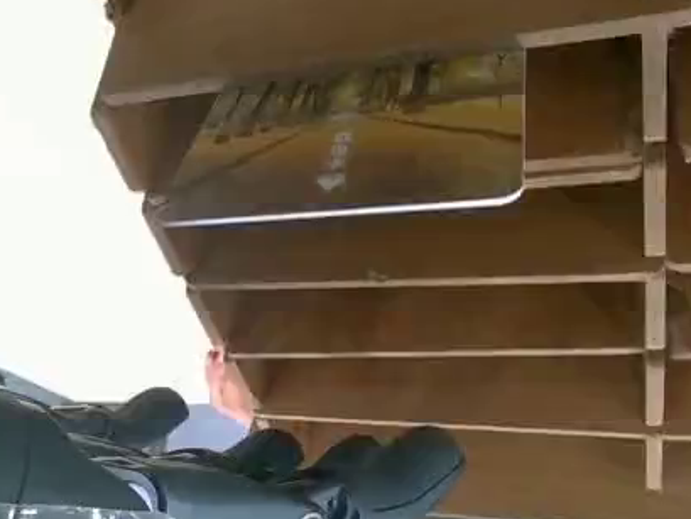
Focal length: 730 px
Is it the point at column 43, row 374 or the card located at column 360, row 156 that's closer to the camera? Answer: The card located at column 360, row 156
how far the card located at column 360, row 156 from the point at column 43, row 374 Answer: 0.650 metres
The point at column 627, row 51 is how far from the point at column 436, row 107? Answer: 0.050 metres
